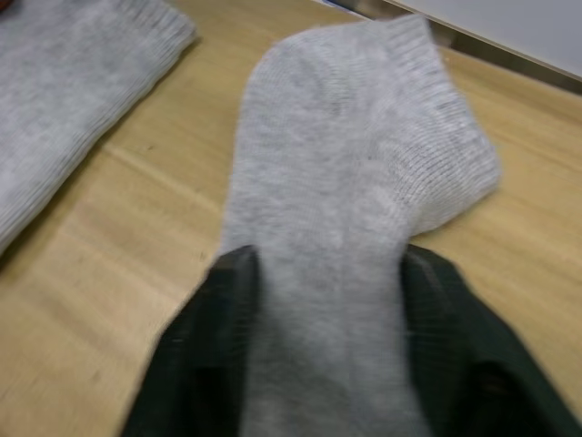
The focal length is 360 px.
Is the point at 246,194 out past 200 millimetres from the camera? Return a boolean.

False

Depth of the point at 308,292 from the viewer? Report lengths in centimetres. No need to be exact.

10 centimetres.

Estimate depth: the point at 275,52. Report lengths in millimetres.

136 millimetres.

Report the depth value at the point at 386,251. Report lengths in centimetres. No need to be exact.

9 centimetres.

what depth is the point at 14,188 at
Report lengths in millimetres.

116 millimetres.

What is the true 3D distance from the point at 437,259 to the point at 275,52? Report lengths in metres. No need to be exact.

0.10 metres.

